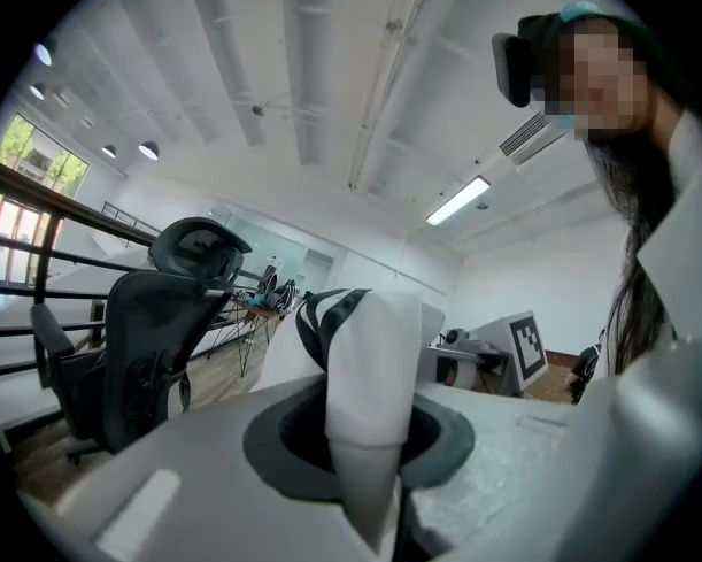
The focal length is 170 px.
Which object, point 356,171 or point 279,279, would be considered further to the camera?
point 279,279

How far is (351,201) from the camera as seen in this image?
10.905ft

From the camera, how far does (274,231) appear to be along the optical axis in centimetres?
466.3

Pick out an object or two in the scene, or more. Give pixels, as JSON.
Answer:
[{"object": "chair", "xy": [137, 335]}, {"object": "white cloth", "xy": [369, 359]}]

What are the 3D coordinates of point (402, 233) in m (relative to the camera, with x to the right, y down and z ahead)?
(1.047, -0.961, 3.381)

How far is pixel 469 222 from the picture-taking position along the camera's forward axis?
8.532 feet

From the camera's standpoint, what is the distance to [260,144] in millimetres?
3067

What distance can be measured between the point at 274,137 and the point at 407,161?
272.7cm

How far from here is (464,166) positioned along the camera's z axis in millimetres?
1867

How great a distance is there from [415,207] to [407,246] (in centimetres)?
78.7

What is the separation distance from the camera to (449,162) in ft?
6.38

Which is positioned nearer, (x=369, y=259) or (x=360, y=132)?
(x=360, y=132)

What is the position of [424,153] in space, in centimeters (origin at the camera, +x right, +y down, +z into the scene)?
(102.5, -179.8, 201.7)

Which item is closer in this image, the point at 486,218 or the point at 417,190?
the point at 486,218

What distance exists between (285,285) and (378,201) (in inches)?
100.59

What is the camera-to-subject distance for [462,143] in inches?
62.94

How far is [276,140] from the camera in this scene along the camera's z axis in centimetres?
288.2

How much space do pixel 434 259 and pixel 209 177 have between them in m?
5.39
